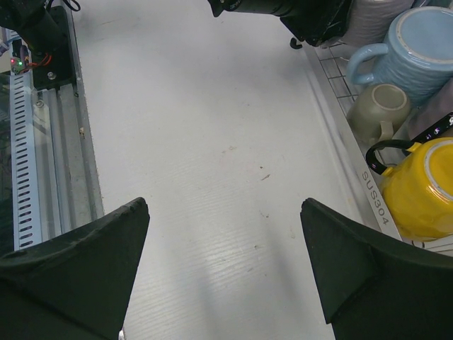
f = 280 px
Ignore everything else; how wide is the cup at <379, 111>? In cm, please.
Around 6.0 centimetres.
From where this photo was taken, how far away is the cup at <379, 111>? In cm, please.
Around 32.1 centimetres.
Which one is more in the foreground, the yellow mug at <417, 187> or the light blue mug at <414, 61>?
The yellow mug.
